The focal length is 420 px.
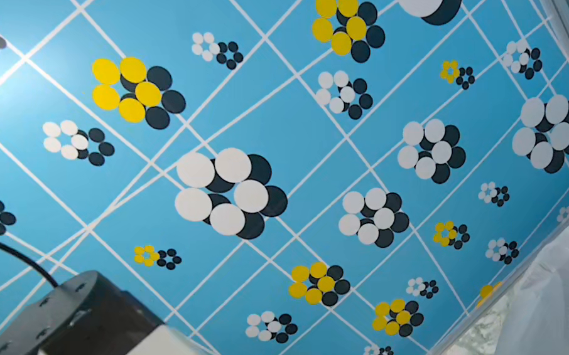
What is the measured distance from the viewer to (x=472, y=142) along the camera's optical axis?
0.65 m

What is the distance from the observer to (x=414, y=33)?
613mm

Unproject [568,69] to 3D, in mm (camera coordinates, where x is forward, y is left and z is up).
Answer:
(626, -463, 174)

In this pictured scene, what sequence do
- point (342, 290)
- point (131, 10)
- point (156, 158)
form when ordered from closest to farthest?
point (131, 10) < point (156, 158) < point (342, 290)

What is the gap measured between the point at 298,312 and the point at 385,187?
24.6cm

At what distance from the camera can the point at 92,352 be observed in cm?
14.6

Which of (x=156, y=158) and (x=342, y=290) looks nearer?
(x=156, y=158)

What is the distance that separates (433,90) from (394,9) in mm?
118

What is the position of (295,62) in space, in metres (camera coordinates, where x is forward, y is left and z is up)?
(0.620, -0.024, 0.143)

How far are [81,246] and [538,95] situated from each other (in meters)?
0.71

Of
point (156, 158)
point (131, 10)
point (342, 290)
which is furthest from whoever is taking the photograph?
point (342, 290)

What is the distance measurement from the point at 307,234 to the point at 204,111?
0.704ft

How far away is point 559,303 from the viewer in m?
0.28

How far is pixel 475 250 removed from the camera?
0.70 meters

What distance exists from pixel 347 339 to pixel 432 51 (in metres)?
0.47

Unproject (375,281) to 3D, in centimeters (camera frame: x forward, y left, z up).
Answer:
(70.5, -15.7, -16.6)

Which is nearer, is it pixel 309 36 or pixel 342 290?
pixel 309 36

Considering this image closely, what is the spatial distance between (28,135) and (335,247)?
40.4cm

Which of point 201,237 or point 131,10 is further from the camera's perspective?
point 201,237

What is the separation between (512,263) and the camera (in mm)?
709

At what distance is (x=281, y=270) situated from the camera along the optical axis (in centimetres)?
69.2

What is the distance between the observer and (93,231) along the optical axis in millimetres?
668

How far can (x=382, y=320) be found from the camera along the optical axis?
2.374 feet
